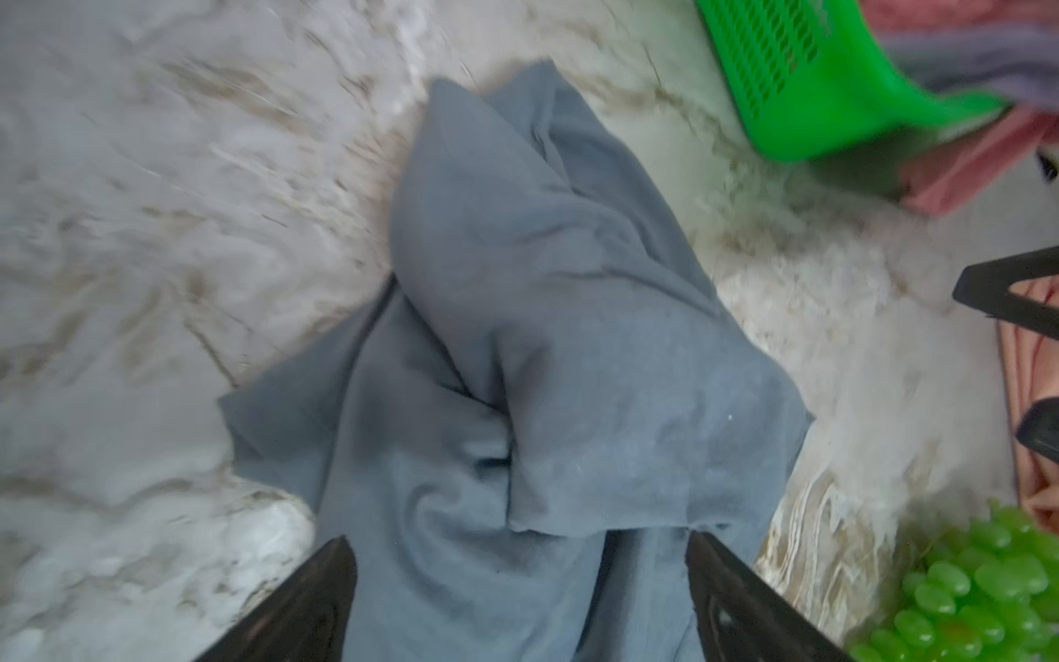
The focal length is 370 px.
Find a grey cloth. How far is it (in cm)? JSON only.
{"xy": [458, 453], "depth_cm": 16.7}
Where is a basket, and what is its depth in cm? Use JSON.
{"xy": [822, 92], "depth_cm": 22.2}
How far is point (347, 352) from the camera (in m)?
0.182
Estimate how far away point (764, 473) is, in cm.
18.1
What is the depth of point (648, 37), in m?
0.282
